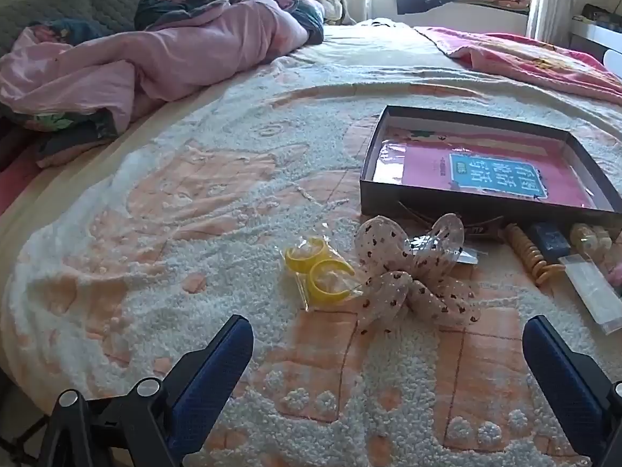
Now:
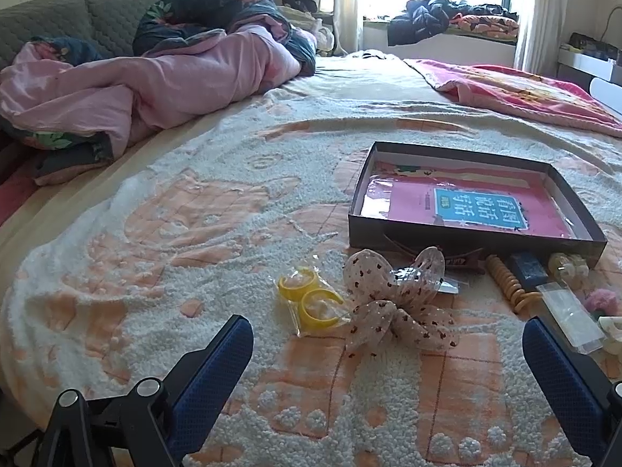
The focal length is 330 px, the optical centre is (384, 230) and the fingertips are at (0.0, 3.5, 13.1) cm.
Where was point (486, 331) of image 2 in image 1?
[506, 305]
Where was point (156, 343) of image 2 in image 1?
[157, 322]
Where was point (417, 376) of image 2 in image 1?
[434, 355]
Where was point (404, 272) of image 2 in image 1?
[421, 241]
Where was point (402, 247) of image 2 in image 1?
[417, 214]
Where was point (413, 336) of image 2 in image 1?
[430, 311]
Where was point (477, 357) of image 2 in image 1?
[497, 333]
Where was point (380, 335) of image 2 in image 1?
[395, 309]
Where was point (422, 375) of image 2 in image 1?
[439, 354]
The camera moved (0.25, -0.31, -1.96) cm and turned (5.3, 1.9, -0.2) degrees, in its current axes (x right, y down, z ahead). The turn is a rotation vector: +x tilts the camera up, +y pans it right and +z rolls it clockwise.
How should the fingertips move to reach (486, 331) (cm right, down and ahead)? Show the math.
Same point in image 1: (506, 305)
Lens distortion: too large to triangulate
Depth ≈ 25.7 cm
Right of the camera ≈ 8.5 cm
Down from the camera ≈ 8.4 cm
From the fingertips = (right, down, depth) − fingertips = (8.5, 8.4, 25.7) − (0.0, 3.5, 13.1) = (8.5, 4.9, 12.6) cm
Would the fingertips close on that exact spot? no
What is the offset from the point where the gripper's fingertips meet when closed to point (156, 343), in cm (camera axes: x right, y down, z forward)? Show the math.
Same point in image 1: (157, 322)
Lens distortion: too large to triangulate
Depth ≈ 21.8 cm
Right of the camera ≈ -19.3 cm
Down from the camera ≈ 9.6 cm
From the fingertips = (right, down, depth) − fingertips = (-19.3, 9.6, 21.8) − (0.0, 3.5, 13.1) = (-19.3, 6.1, 8.7) cm
Would the fingertips close on that exact spot? no
